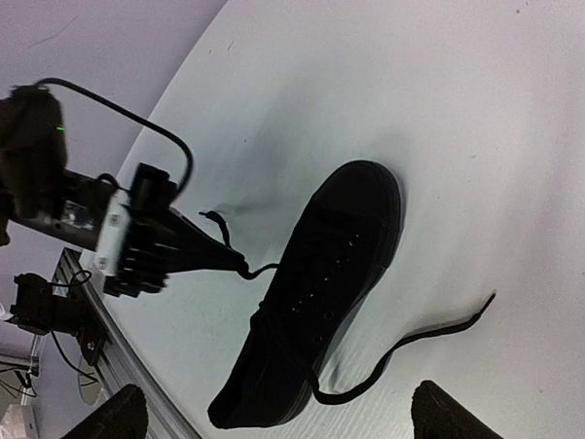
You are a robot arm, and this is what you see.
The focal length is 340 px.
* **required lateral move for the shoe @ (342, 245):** right
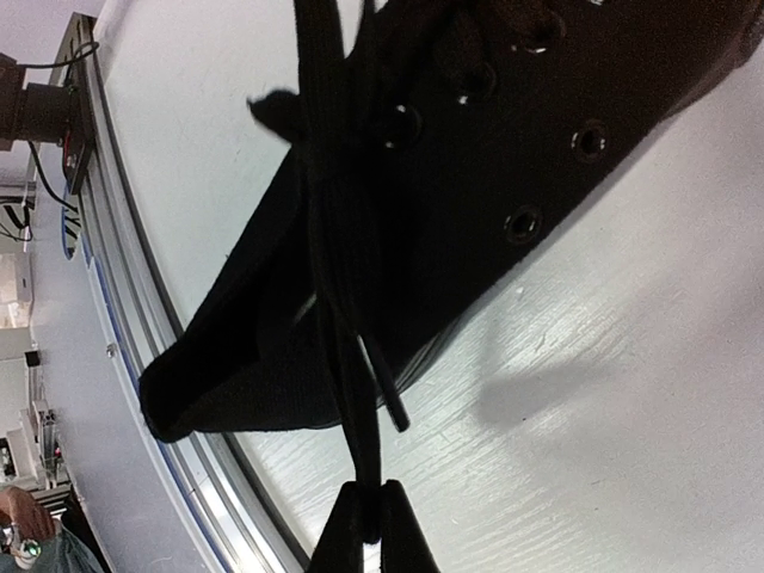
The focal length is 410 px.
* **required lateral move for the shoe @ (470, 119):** right
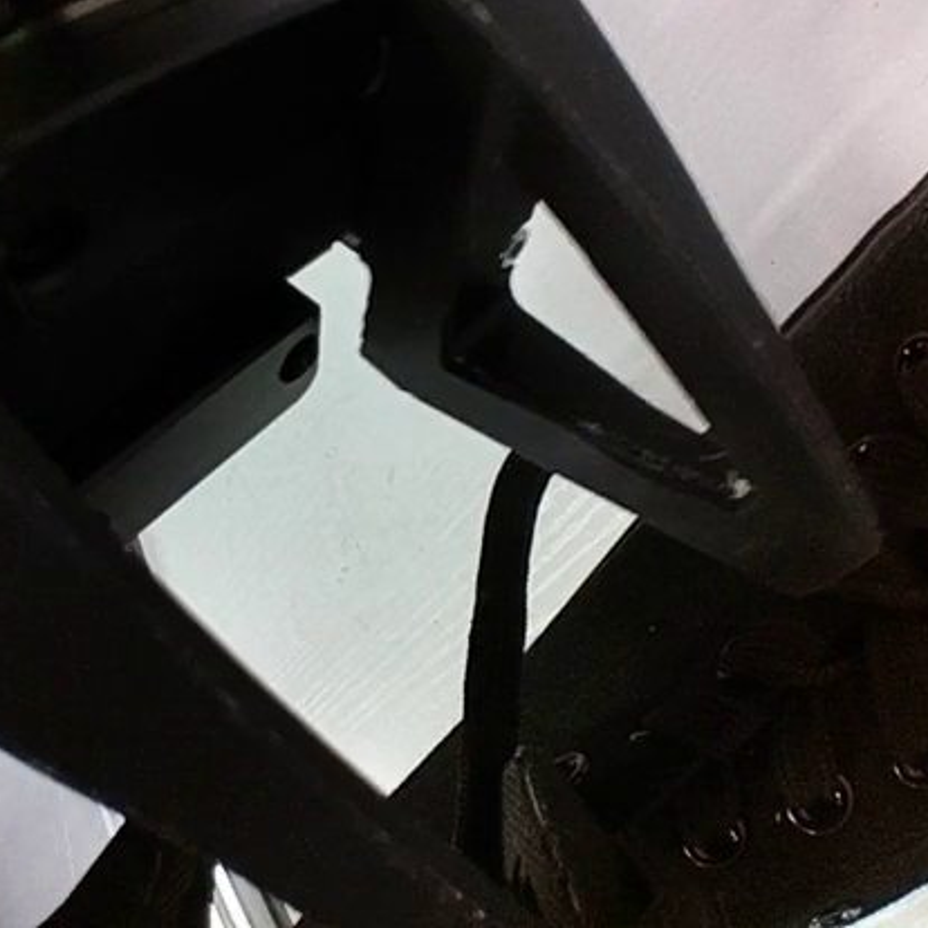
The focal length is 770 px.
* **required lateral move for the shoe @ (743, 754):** right
